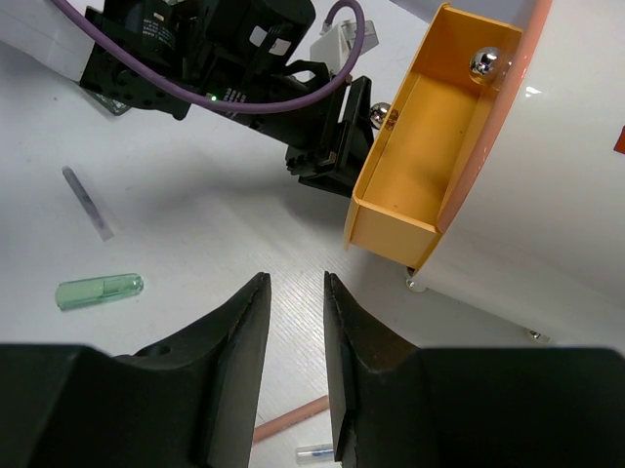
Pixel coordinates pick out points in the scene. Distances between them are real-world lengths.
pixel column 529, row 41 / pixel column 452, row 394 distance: 22.7 centimetres
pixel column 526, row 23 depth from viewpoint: 21.3 centimetres
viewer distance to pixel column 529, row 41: 19.8 centimetres
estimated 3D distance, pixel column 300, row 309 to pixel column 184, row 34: 26.2 centimetres
